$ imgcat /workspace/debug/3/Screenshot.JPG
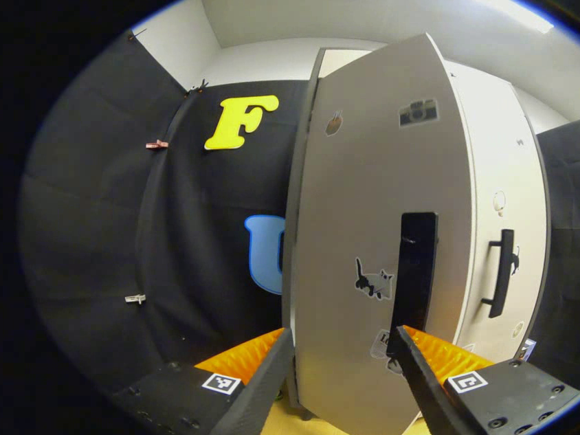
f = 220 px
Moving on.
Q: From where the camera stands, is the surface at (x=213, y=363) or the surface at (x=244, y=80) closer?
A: the surface at (x=213, y=363)
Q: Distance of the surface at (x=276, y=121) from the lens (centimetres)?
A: 87.1 centimetres
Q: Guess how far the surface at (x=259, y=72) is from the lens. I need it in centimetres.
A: 94.5 centimetres
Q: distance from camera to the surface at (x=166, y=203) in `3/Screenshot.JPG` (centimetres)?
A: 81.1 centimetres
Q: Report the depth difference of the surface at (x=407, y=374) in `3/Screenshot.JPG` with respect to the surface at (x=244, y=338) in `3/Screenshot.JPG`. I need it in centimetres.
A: -66.5 centimetres
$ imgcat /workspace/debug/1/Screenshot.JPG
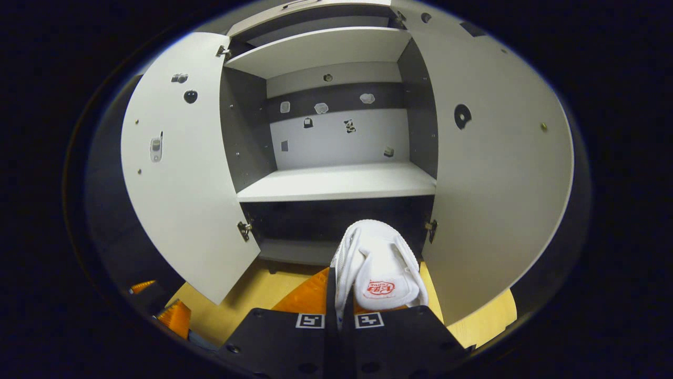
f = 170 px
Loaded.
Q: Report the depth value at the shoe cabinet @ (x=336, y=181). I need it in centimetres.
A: 41.6 centimetres
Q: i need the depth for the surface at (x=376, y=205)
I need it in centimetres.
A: 61.7 centimetres
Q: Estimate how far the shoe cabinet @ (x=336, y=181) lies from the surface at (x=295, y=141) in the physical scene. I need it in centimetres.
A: 28.5 centimetres
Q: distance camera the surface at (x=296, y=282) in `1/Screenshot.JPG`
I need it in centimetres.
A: 47.1 centimetres
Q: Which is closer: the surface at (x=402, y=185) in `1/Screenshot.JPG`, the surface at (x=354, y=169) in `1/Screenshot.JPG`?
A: the surface at (x=402, y=185) in `1/Screenshot.JPG`
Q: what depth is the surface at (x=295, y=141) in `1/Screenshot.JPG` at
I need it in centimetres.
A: 57.7 centimetres
